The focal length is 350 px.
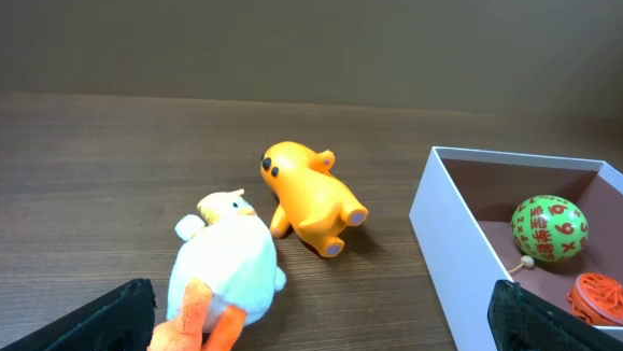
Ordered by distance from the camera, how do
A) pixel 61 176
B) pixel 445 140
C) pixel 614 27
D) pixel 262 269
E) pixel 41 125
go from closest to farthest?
pixel 262 269 → pixel 61 176 → pixel 41 125 → pixel 445 140 → pixel 614 27

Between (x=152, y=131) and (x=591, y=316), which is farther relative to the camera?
(x=152, y=131)

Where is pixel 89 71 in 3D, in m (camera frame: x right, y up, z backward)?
(-0.342, 0.160, -0.546)

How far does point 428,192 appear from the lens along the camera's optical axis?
0.335m

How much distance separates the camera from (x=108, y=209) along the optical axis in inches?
14.04

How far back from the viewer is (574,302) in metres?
0.276

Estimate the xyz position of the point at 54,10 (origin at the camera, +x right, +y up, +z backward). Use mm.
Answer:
(-358, 230, -492)

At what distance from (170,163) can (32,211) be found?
0.464 feet

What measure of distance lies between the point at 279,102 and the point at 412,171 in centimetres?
26.9

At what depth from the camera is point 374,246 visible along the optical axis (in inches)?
13.74

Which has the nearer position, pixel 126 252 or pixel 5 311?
pixel 5 311

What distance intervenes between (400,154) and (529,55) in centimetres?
34.9

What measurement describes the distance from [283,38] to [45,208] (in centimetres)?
38.8

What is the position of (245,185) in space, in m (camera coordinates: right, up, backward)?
(-0.076, -0.012, -0.413)

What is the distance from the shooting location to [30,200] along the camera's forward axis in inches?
14.01

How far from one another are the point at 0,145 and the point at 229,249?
382 millimetres

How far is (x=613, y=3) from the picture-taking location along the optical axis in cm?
58.2

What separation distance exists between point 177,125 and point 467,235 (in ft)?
1.378

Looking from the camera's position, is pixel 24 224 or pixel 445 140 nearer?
pixel 24 224

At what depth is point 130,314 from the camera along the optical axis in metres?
0.086

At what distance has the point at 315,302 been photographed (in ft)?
0.950

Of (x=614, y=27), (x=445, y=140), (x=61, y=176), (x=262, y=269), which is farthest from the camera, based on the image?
(x=614, y=27)

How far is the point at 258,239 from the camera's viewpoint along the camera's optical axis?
0.250 m
